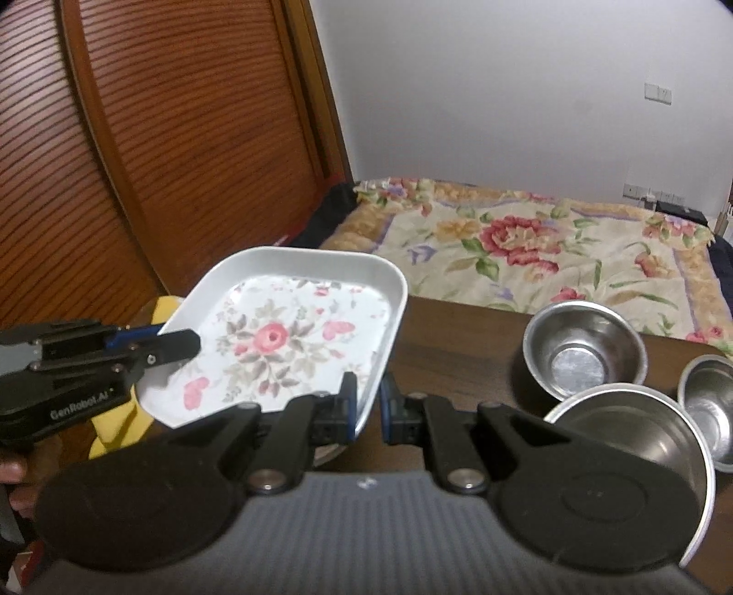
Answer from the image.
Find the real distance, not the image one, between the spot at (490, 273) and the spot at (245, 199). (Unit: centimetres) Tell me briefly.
71.2 cm or so.
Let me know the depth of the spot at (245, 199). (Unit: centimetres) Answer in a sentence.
I'd estimate 90.6 cm.
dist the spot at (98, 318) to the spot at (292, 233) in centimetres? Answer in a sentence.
The distance is about 66.7 cm.
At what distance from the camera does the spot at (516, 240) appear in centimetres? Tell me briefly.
Depth: 92.7 cm.
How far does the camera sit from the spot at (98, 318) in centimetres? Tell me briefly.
Depth: 58.5 cm.
